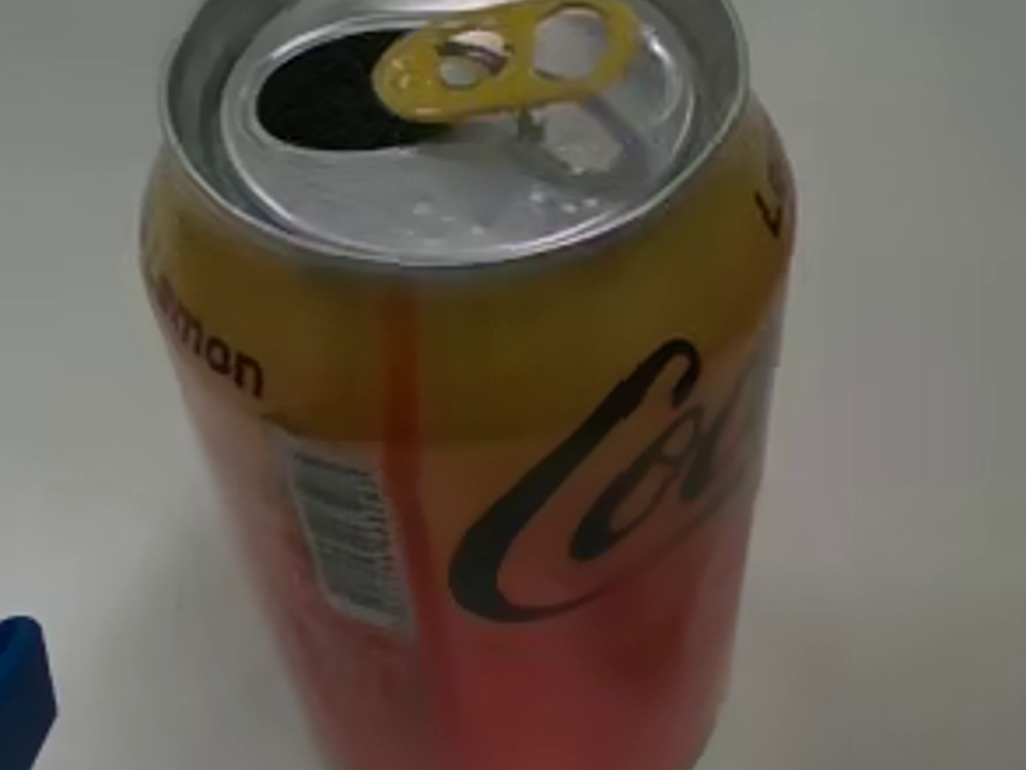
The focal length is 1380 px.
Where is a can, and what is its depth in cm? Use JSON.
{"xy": [477, 397], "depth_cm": 11.7}
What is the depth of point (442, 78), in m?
0.129
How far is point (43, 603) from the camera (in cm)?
23.2
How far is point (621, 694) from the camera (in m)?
0.163
